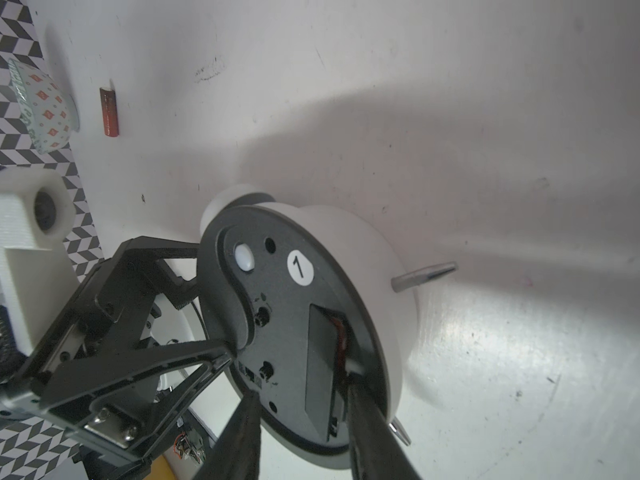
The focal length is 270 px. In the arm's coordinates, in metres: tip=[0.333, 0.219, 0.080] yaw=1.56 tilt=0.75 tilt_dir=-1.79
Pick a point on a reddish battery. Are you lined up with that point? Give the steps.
Reddish battery: at (341, 338)
Where the gripper would land if it went straight down: (313, 378)
Error right in the image: about 0.011 m
Error up in the image: about 0.021 m
Image right, in the arm's axes = (cos(yaw), sin(yaw)) = (cos(1.56), sin(1.56)) = (0.011, 1.000)
Image up, in the arm's axes = (-sin(yaw), cos(yaw)) = (-1.000, 0.011)
Move = error right * image right + error up * image up = 0.011 * (0.011, 1.000) + 0.021 * (-1.000, 0.011) = (-0.021, 0.011) m
Goal = tip + move = (0.333, 0.219) + (-0.021, 0.011) = (0.312, 0.230) m
Length of the move = sqrt((-0.021)^2 + 0.011^2) = 0.024 m
Lined up (within 0.02 m)? 0.024 >= 0.02, so no
